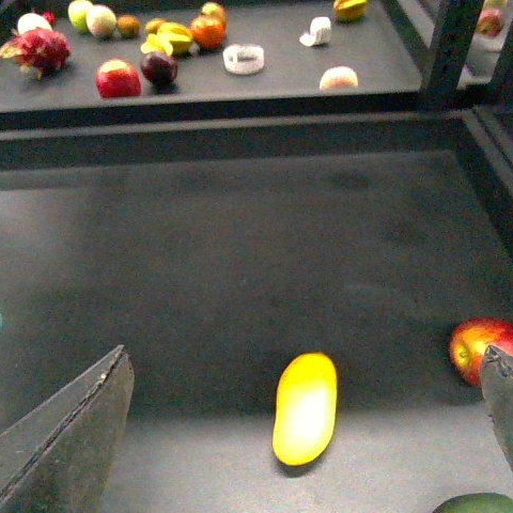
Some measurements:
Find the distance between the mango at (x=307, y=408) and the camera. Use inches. Roughly 16.8 in.
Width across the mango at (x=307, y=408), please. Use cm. Approximately 6.1 cm.
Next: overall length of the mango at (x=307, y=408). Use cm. My estimate is 11.4 cm.
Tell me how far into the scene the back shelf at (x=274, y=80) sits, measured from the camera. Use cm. The depth is 95.7 cm.
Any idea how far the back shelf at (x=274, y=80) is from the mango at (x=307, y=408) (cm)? They're about 76.9 cm apart.
